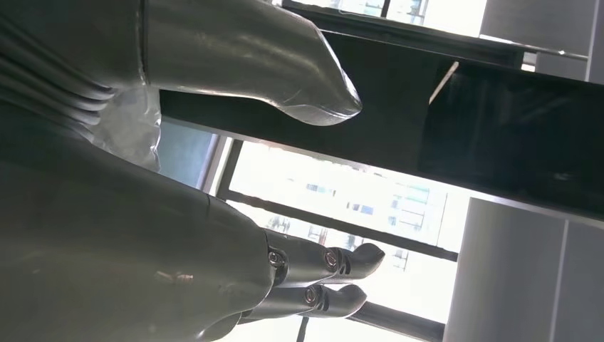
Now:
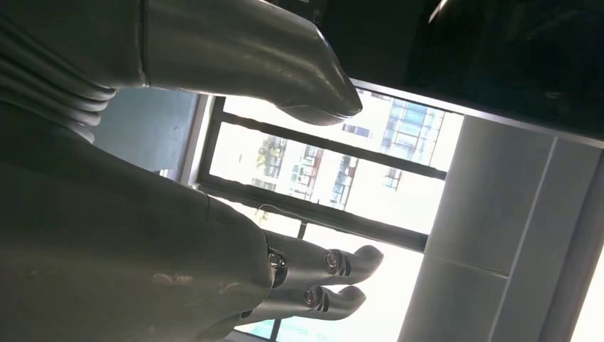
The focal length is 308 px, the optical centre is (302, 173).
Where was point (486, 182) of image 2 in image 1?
[500, 263]
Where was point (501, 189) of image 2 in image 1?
[518, 271]
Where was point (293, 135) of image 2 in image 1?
[296, 213]
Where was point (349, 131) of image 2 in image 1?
[353, 209]
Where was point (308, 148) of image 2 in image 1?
[312, 227]
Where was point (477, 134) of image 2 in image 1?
[484, 213]
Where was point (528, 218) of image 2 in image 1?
[553, 305]
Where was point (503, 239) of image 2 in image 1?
[529, 329]
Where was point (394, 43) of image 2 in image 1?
[402, 126]
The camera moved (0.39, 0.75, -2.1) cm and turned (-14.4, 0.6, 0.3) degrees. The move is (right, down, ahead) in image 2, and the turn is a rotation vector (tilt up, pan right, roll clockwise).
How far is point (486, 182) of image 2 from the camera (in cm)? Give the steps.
Same point in image 1: (500, 263)
Lens distortion: small
Corrected for the turn = (500, 263) rotated by (14.4, -0.6, -0.3) degrees = (488, 182)
Shift in x = 488 - 486 = 2 px, too small to triangulate
Depth by eye ≈ 206.8 cm
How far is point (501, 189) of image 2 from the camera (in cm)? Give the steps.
Same point in image 1: (518, 271)
Lens distortion: small
Corrected for the turn = (518, 271) rotated by (14.4, -0.6, -0.3) degrees = (504, 189)
Shift in x = 504 - 501 = 3 px, too small to triangulate
Depth by eye ≈ 205.1 cm
